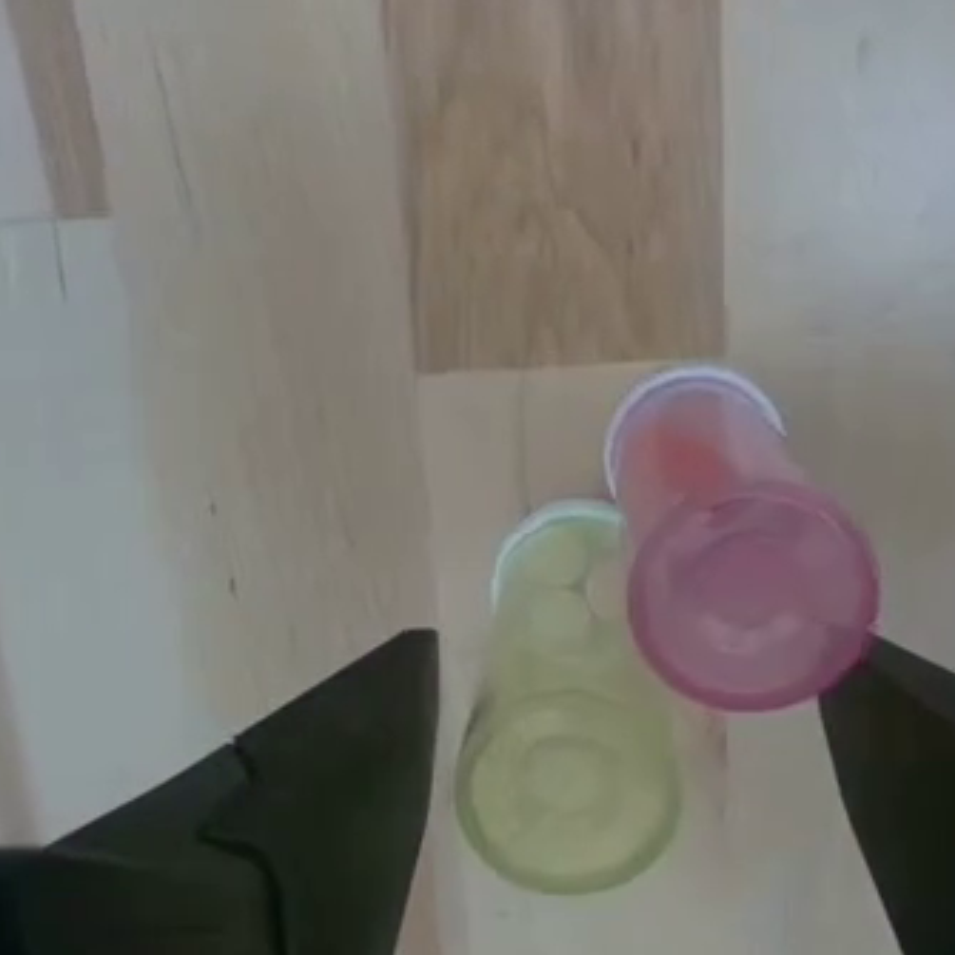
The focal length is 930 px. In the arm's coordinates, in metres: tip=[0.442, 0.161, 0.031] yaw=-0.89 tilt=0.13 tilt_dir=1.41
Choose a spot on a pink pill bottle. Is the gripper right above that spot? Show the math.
Pink pill bottle: at (739, 580)
Spot straight below the gripper: (638, 663)
Offset right in the image ≈ 0.009 m
Offset up in the image ≈ 0.019 m
Image right, in the arm's axes = (cos(yaw), sin(yaw)) = (cos(-0.89), sin(-0.89)) = (0.629, -0.777)
Image up, in the arm's axes = (-sin(yaw), cos(yaw)) = (0.777, 0.629)
Move = offset right × image right + offset up × image up = 0.009 × (0.629, -0.777) + 0.019 × (0.777, 0.629) = (0.020, 0.005) m
Target = tip + move = (0.442, 0.161) + (0.020, 0.005) = (0.462, 0.166) m
Distance to move = √(0.020² + 0.005²) = 0.021 m
Lined up (within 0.02 m)? 0.021 ≥ 0.02, so no
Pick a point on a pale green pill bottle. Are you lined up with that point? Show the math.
Pale green pill bottle: at (565, 742)
Spot straight below the gripper: (638, 663)
Offset right in the image ≈ -0.007 m
Offset up in the image ≈ 0.002 m
Image right, in the arm's axes = (cos(yaw), sin(yaw)) = (cos(-0.89), sin(-0.89)) = (0.629, -0.777)
Image up, in the arm's axes = (-sin(yaw), cos(yaw)) = (0.777, 0.629)
Move = offset right × image right + offset up × image up = -0.007 × (0.629, -0.777) + 0.002 × (0.777, 0.629) = (-0.003, 0.007) m
Target = tip + move = (0.442, 0.161) + (-0.003, 0.007) = (0.439, 0.168) m
Distance to move = √((-0.003)² + 0.007²) = 0.008 m
Lined up (within 0.02 m)? 0.008 < 0.02, so yes
